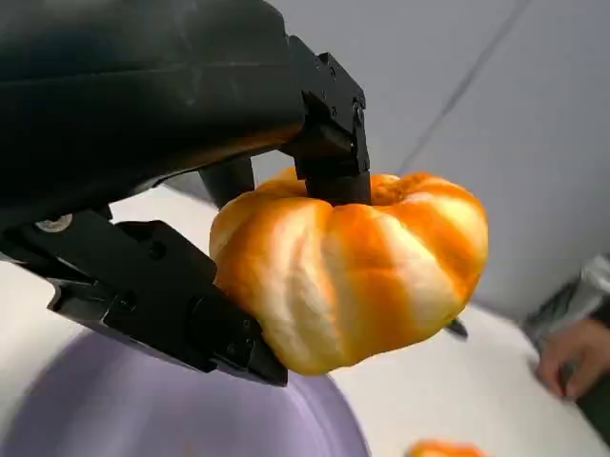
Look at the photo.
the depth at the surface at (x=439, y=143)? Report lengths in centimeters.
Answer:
42.7 centimeters
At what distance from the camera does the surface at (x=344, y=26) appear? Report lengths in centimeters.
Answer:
35.5 centimeters
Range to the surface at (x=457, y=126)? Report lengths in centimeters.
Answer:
41.6 centimeters
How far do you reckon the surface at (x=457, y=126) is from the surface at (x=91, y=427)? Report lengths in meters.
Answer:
0.418 meters
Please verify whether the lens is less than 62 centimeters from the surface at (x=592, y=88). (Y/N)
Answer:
Y
